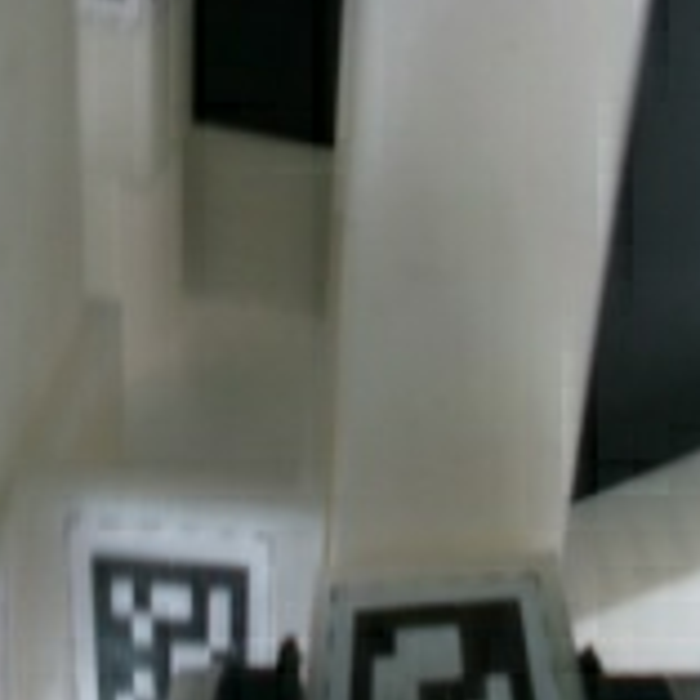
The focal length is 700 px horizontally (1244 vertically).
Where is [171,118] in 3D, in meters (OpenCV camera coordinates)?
(-0.042, -0.031, 0.168)

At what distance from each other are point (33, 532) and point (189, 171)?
0.086 meters

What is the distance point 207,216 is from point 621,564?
0.119 m

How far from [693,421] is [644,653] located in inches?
1.69

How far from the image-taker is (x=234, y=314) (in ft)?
0.590

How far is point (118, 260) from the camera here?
164 mm

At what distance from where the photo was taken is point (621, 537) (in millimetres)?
188

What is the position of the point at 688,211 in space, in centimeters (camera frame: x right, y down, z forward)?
(9.1, -2.1, 18.4)

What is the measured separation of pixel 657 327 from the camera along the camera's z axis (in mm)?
192

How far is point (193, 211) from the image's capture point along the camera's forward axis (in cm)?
18.0

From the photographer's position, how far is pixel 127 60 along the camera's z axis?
153mm

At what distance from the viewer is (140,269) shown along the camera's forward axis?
16.7 centimetres

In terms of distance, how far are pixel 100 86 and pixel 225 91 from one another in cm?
3.4

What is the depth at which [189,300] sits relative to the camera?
181 mm

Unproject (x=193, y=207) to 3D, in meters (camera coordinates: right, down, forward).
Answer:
(-0.039, -0.020, 0.180)

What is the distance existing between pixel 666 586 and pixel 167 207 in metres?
0.136

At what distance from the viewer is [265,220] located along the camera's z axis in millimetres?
181
